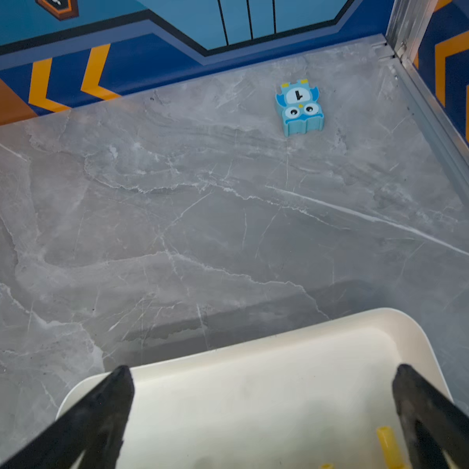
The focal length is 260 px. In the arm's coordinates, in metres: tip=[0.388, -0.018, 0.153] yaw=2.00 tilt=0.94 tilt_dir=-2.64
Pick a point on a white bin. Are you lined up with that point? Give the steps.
White bin: pixel (261, 345)
Where the gripper would land, going straight down: (282, 375)
Error right in the image ≈ -0.015 m
Error up in the image ≈ 0.020 m
Image right, in the arm's axes = (cos(yaw), sin(yaw)) = (cos(2.00), sin(2.00)) = (-0.416, 0.909)
Image up, in the arm's axes = (-sin(yaw), cos(yaw)) = (-0.909, -0.416)
Move = error right × image right + error up × image up = -0.015 × (-0.416, 0.909) + 0.020 × (-0.909, -0.416) = (-0.012, -0.022) m
Target = tip + move = (0.388, -0.018) + (-0.012, -0.022) = (0.376, -0.040) m
Distance to move = √((-0.012)² + (-0.022)²) = 0.025 m
Lined up (within 0.02 m)? 0.025 ≥ 0.02, so no
